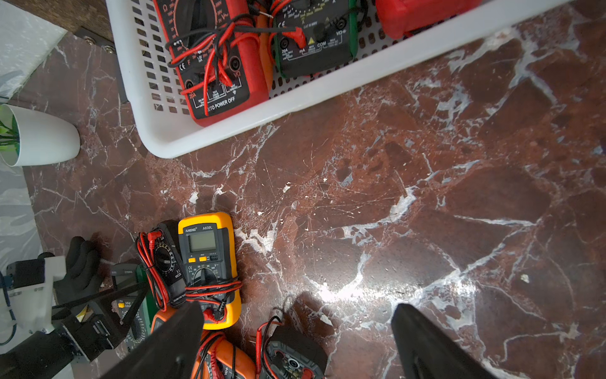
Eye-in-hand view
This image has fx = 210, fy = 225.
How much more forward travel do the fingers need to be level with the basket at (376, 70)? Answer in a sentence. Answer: Projected onto the approach axis, the distance from the fingertips to the basket at (376, 70) comes to 80 millimeters.
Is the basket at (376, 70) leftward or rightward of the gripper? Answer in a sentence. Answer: With respect to the fingers, the basket at (376, 70) is located on the right.
